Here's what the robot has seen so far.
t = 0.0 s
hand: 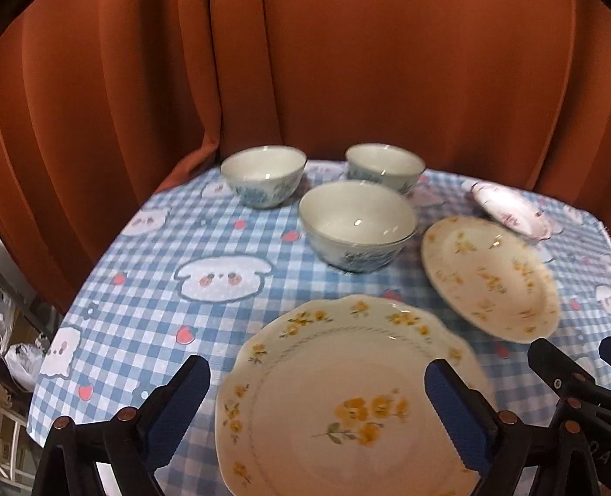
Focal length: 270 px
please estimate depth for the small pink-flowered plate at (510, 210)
41.5 centimeters
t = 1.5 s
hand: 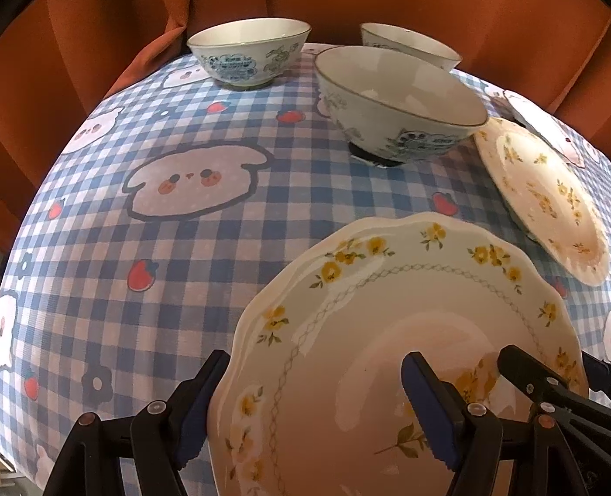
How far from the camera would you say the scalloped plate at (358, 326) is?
12.2 centimeters
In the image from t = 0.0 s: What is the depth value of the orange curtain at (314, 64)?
39.5 centimeters
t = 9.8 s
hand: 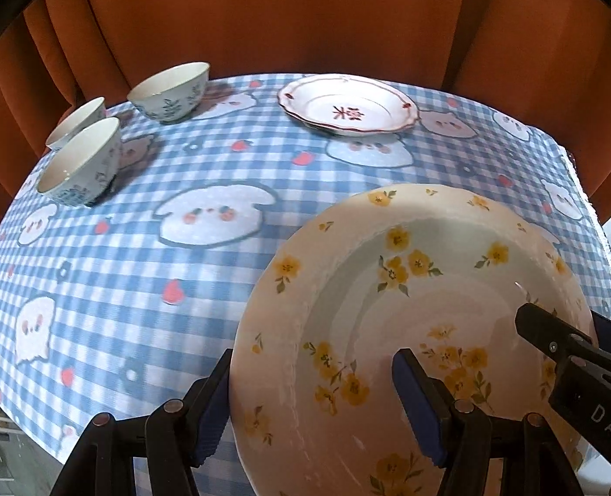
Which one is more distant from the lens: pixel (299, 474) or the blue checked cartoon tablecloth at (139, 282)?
the blue checked cartoon tablecloth at (139, 282)
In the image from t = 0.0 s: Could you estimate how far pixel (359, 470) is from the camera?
14.3 centimeters
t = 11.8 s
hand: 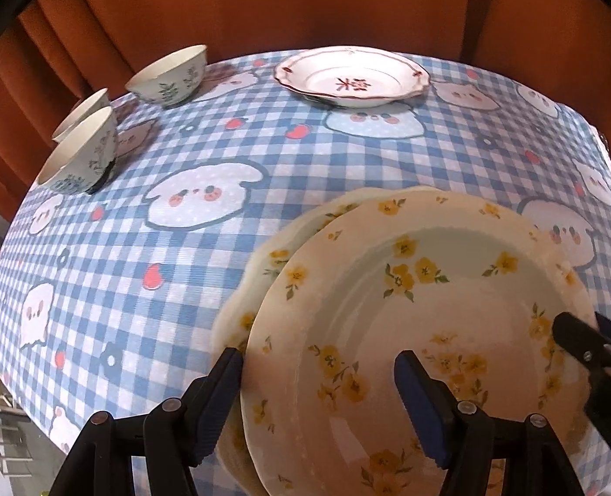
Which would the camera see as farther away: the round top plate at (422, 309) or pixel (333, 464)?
the round top plate at (422, 309)
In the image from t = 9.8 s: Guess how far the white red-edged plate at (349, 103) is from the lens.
33.8 centimeters
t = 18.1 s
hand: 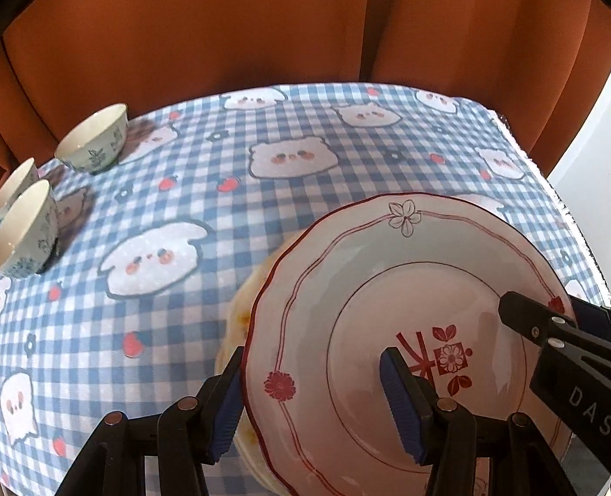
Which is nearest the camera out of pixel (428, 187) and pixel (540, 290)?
pixel (540, 290)
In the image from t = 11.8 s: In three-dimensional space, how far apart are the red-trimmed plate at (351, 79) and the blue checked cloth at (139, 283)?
32.0 centimeters
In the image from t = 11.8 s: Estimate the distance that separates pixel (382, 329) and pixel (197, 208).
17.2 centimeters
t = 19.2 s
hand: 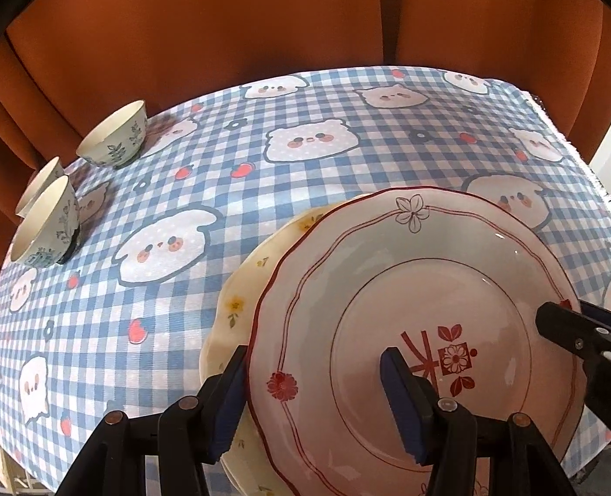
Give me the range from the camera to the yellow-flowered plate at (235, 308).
13.5 centimeters
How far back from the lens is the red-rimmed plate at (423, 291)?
13.0 centimeters
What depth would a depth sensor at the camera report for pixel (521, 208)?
20.1 centimeters
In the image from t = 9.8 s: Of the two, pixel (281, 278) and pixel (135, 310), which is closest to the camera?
pixel (281, 278)
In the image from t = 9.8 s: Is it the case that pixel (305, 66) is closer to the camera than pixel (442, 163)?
no
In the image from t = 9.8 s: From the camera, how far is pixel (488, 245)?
12.4 centimeters
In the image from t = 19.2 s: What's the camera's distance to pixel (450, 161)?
24.2 centimeters
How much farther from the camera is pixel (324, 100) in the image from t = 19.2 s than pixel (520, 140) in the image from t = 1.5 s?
11.9 centimeters
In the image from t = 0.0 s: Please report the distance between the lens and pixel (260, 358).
19.7 centimeters
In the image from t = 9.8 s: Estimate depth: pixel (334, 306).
11.4 centimeters
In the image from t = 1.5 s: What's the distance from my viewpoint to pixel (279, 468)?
8.4 centimeters
